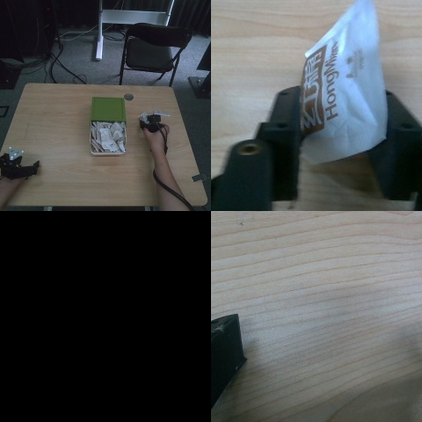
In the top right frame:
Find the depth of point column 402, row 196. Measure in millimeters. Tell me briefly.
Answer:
The estimated depth of point column 402, row 196 from the camera is 83 millimeters.
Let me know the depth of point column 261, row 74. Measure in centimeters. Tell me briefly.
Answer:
In camera coordinates, point column 261, row 74 has a depth of 13.9 centimeters.
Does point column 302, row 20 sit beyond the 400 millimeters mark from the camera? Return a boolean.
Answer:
False
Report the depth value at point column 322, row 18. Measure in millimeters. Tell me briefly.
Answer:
Point column 322, row 18 is at a depth of 153 millimeters.
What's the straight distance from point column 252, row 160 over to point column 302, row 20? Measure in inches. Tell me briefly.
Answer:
The straight-line distance between point column 252, row 160 and point column 302, row 20 is 4.3 inches.
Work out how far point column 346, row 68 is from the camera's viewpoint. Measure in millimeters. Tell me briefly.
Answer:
From where the picture was taken, point column 346, row 68 is about 82 millimeters away.
